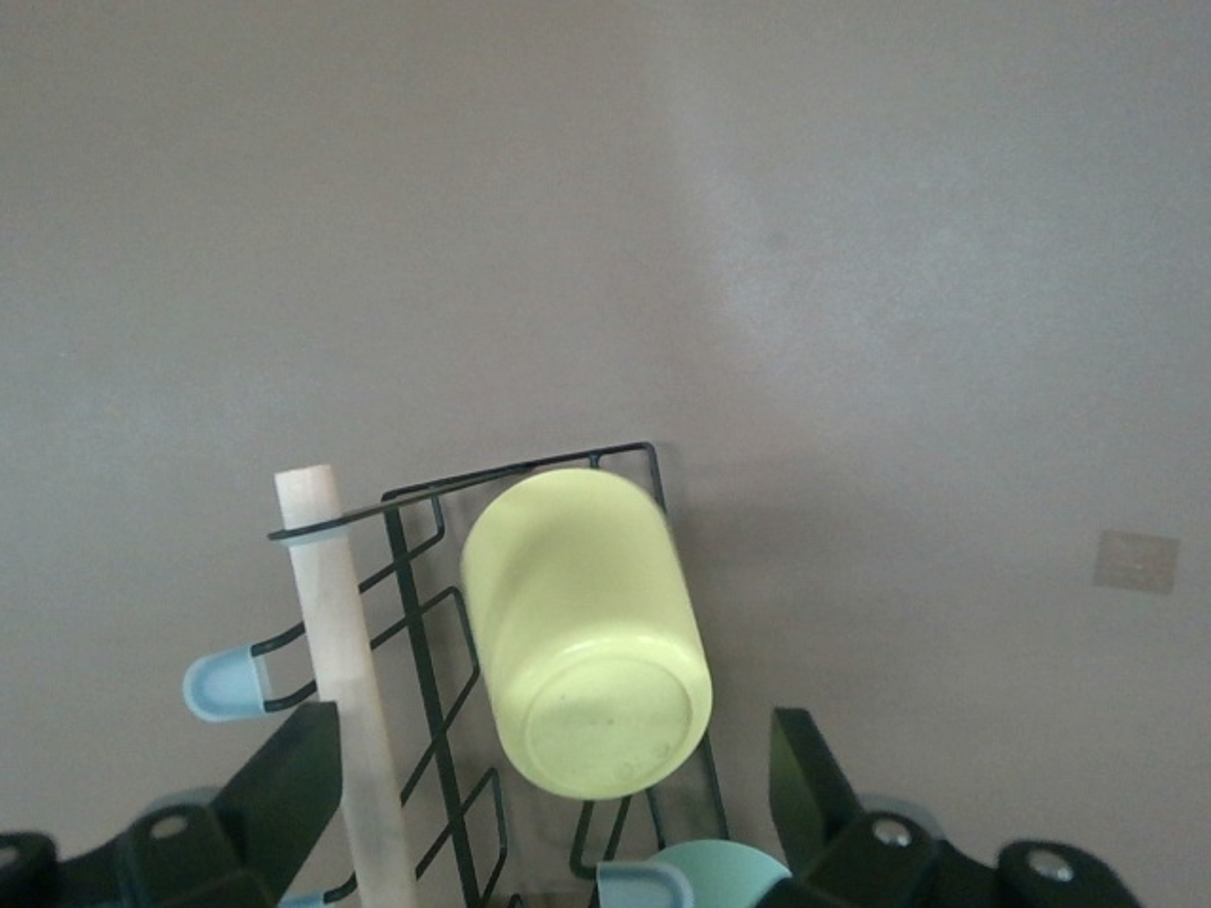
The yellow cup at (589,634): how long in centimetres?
9.8 cm.

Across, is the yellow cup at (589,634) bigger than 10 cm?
Nope.

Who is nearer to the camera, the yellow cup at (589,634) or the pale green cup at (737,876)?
The yellow cup.

